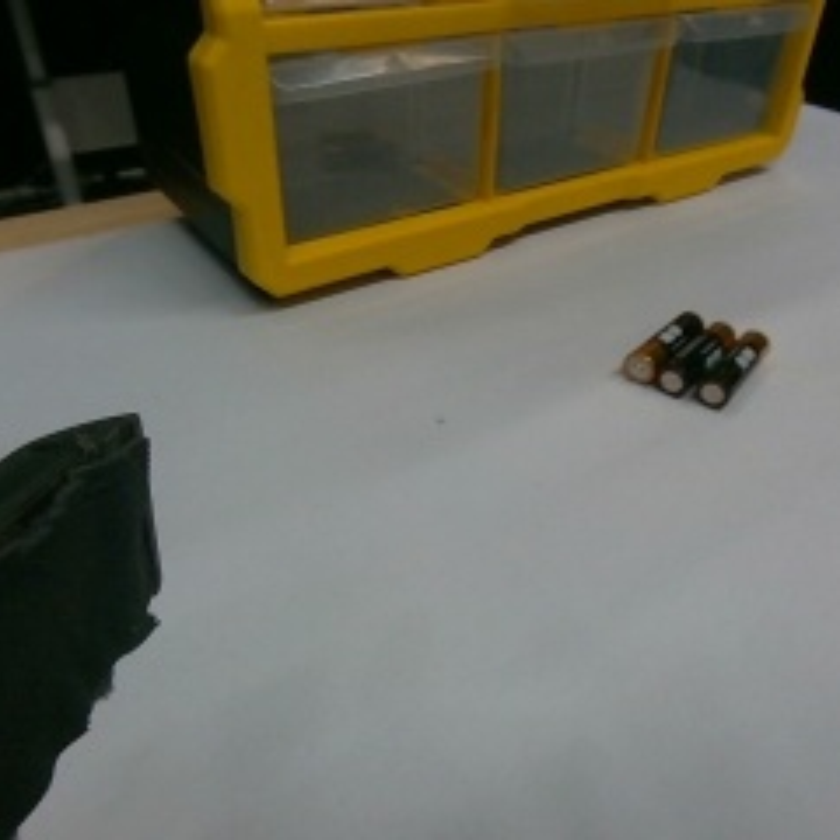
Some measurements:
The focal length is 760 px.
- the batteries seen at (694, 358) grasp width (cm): 4
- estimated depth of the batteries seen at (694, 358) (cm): 31
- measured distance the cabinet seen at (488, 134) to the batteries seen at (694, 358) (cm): 16
